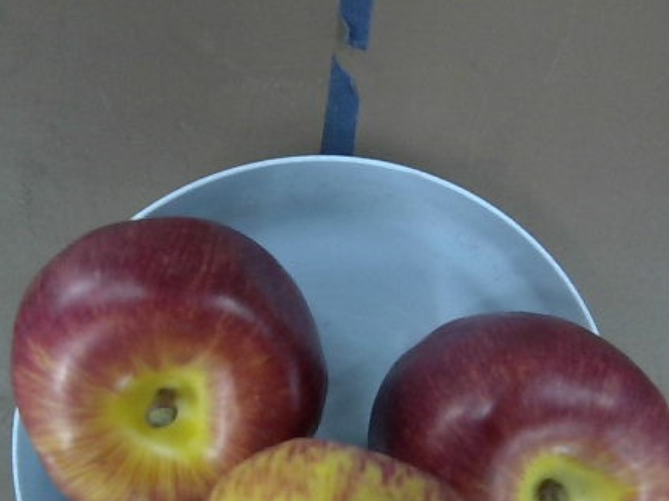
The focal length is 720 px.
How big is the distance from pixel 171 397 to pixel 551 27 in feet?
0.515

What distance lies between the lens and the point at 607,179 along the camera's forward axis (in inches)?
9.02

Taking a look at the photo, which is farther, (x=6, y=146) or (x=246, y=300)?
(x=6, y=146)

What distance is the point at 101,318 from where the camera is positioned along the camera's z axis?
6.14 inches

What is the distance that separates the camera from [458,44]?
221 millimetres

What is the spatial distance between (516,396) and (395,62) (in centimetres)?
10.8

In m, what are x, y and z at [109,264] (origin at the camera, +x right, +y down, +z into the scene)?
(-0.050, 0.003, 0.161)

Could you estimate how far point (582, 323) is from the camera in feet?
0.692

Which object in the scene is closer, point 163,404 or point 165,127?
point 163,404

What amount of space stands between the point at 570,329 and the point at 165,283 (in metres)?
0.101

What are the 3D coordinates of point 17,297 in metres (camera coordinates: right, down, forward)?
(-0.098, 0.014, 0.221)

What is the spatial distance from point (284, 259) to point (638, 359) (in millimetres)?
121

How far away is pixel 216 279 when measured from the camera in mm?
162

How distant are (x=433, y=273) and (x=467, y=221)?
2.0 cm

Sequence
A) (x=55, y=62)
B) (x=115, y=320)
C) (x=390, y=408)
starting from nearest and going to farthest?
(x=115, y=320)
(x=390, y=408)
(x=55, y=62)

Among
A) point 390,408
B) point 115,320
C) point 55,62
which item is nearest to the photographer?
point 115,320

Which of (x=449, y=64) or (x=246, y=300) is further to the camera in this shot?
(x=449, y=64)

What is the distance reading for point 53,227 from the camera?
0.219 m

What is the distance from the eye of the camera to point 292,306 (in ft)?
0.562

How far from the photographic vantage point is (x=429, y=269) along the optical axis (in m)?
0.222

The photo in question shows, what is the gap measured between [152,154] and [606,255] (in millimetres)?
146

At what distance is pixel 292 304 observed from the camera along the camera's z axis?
172 mm

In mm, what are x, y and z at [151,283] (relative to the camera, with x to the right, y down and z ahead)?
(-40, 7, 159)
